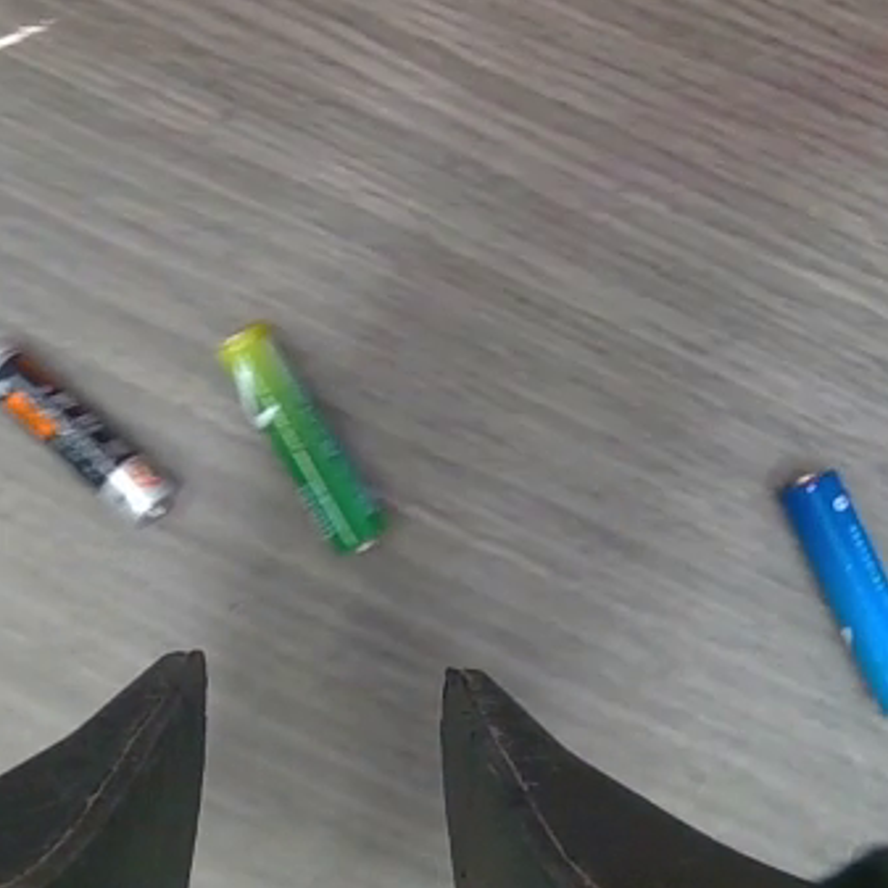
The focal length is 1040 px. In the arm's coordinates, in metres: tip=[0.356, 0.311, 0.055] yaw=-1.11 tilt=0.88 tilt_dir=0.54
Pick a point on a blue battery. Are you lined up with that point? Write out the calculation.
Blue battery: at (841, 554)
Where the gripper would land if lowered vertically: (342, 659)
Error right in the picture ≈ 0.084 m
Error up in the picture ≈ 0.019 m
Picture right, in the arm's axes = (cos(yaw), sin(yaw)) = (cos(-1.11), sin(-1.11)) = (0.445, -0.896)
Picture up, in the arm's axes = (-sin(yaw), cos(yaw)) = (0.896, 0.445)
Move = error right * picture right + error up * picture up = 0.084 * (0.445, -0.896) + 0.019 * (0.896, 0.445) = (0.054, -0.067) m
Target = tip + move = (0.356, 0.311) + (0.054, -0.067) = (0.410, 0.244) m
Distance to move = sqrt(0.054^2 + (-0.067)^2) = 0.086 m
Lined up (within 0.02 m)? 0.086 >= 0.02, so no
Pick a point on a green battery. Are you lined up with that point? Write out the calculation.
Green battery: at (349, 515)
Where the gripper would land if lowered vertically: (342, 659)
Error right in the picture ≈ 0.001 m
Error up in the picture ≈ 0.025 m
Picture right, in the arm's axes = (cos(yaw), sin(yaw)) = (cos(-1.11), sin(-1.11)) = (0.445, -0.896)
Picture up, in the arm's axes = (-sin(yaw), cos(yaw)) = (0.896, 0.445)
Move = error right * picture right + error up * picture up = 0.001 * (0.445, -0.896) + 0.025 * (0.896, 0.445) = (0.023, 0.010) m
Target = tip + move = (0.356, 0.311) + (0.023, 0.010) = (0.379, 0.321) m
Distance to move = sqrt(0.023^2 + 0.010^2) = 0.025 m
Lined up (within 0.02 m)? 0.025 >= 0.02, so no
